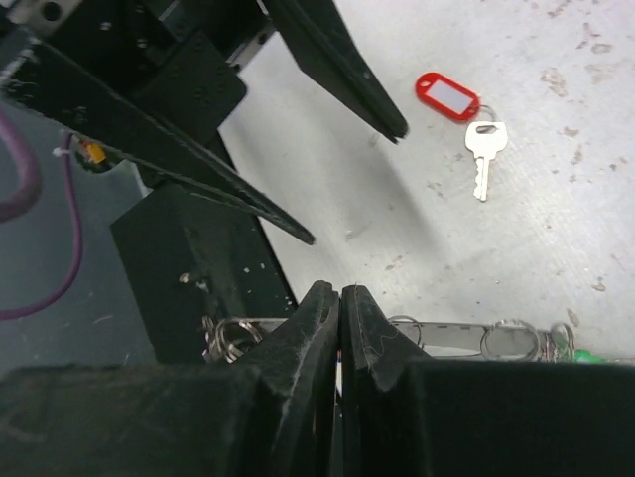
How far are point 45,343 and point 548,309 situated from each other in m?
0.44

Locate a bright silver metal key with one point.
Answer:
(481, 149)

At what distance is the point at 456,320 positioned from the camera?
271 mm

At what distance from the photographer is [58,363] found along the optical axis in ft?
1.37

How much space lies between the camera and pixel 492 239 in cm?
26.7

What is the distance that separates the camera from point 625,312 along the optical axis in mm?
232

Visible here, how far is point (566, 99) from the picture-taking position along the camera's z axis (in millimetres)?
258

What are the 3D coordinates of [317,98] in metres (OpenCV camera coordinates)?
(0.001, -0.108, 0.334)

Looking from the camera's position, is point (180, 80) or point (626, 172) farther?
point (626, 172)

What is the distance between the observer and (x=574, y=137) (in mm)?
253

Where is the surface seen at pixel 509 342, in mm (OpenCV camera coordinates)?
(118, 64, 256)

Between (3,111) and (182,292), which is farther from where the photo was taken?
(3,111)

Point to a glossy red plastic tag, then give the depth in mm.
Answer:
(447, 96), 288 mm

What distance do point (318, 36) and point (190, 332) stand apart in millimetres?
265

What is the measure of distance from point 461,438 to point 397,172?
0.28 meters

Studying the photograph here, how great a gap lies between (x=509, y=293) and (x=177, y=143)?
8.18 inches

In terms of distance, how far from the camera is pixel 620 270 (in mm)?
235

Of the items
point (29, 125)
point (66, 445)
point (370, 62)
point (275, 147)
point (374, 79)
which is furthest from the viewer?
point (29, 125)

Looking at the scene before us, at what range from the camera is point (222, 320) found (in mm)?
341
